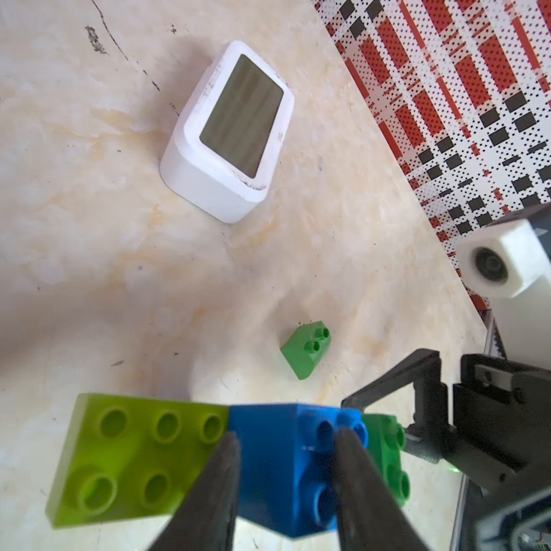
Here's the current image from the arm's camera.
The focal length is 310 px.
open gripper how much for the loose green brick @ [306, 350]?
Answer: about 3.0 centimetres
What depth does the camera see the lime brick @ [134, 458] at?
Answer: about 9.3 centimetres
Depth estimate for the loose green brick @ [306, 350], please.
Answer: about 24.2 centimetres
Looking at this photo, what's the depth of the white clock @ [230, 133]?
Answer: about 22.8 centimetres
